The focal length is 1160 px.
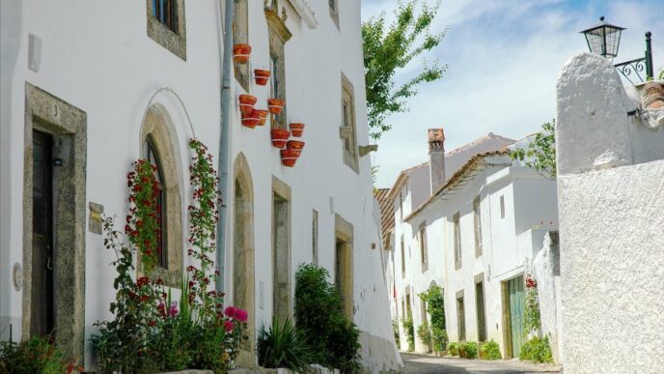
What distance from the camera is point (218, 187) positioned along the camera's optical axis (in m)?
12.0

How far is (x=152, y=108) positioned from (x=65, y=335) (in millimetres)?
2762

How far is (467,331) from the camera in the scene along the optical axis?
32.8m

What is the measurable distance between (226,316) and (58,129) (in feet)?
11.9

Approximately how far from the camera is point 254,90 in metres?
14.0

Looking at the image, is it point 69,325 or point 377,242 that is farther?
point 377,242

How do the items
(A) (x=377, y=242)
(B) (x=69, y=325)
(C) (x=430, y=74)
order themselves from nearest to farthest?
(B) (x=69, y=325), (A) (x=377, y=242), (C) (x=430, y=74)

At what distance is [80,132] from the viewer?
8.70 m

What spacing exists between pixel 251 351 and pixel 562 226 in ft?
13.5

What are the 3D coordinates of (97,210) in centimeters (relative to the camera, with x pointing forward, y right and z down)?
(896, -180, 18)

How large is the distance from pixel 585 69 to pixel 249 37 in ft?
15.3

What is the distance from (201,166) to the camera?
11406mm

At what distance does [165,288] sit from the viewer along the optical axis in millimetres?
10422

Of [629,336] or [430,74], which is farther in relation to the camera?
[430,74]

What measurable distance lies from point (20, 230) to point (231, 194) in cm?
474

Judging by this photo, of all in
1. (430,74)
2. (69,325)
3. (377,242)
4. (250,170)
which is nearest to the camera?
(69,325)

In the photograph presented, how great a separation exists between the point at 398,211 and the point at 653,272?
35.8m

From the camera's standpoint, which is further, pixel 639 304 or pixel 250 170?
pixel 250 170

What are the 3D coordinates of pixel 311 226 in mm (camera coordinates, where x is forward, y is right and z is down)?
(16781, -299, 571)

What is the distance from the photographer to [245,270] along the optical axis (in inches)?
522

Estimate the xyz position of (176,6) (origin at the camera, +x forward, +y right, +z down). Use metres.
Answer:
(11.21, -1.50, -1.74)

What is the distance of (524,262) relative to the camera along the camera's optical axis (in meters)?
26.0

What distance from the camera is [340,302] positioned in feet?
53.3
